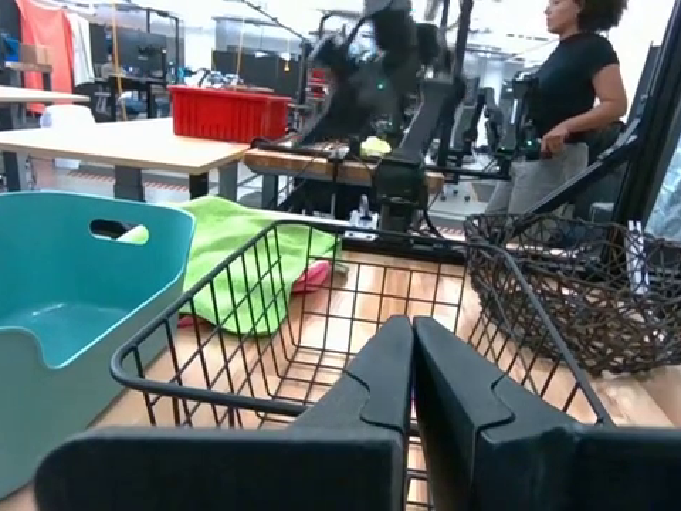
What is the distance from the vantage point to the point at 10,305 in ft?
1.50

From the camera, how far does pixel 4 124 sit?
3192mm

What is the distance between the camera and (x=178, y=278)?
400 millimetres

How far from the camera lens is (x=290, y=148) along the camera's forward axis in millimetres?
1963

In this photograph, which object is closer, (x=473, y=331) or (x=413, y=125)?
(x=473, y=331)

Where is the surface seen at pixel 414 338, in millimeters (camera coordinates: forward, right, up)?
(90, 15, -16)

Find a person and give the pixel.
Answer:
(562, 100)

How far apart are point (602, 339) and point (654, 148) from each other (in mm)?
353

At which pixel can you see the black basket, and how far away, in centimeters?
(287, 327), 49.7 centimeters

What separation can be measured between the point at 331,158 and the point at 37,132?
105.3 centimetres

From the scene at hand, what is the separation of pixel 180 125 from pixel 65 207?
69.34 inches

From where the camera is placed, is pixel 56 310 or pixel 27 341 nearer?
pixel 27 341

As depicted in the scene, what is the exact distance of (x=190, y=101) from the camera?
6.697ft

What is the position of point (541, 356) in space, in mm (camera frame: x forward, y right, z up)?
(473, 214, -108)

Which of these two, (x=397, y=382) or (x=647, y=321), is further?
(x=647, y=321)

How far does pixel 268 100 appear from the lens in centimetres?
204.7

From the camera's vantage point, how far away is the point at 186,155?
1.60 m

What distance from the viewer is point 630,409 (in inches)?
15.68

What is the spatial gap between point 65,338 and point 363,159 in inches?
59.81
